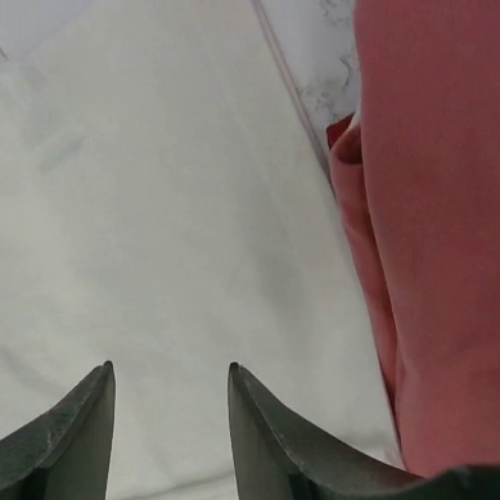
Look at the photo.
Relative to my fingers, the white cloth at [120, 205] is on my left.
Depth-wise, along the approach, the white cloth at [120, 205] lies in front of the fingers by 120 millimetres.
